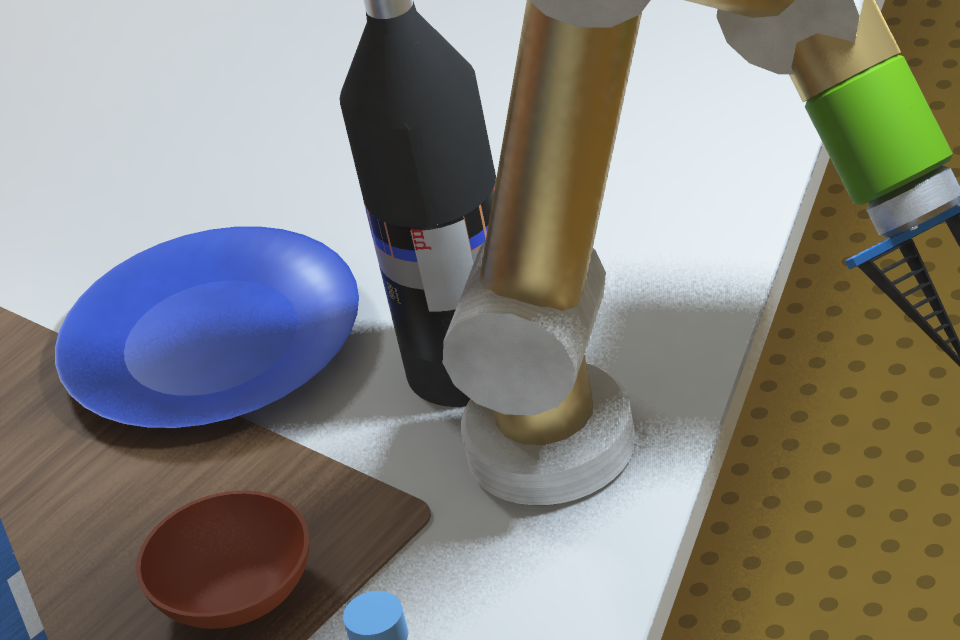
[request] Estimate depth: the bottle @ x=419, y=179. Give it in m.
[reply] The estimated depth of the bottle @ x=419, y=179 from the camera is 1.63 m.
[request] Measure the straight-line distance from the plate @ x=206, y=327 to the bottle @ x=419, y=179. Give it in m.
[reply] The distance of the plate @ x=206, y=327 from the bottle @ x=419, y=179 is about 0.29 m.
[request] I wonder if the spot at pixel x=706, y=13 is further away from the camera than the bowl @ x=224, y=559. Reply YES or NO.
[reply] YES
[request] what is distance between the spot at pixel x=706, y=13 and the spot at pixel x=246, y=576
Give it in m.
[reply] The distance from the spot at pixel x=706, y=13 to the spot at pixel x=246, y=576 is 0.67 m.
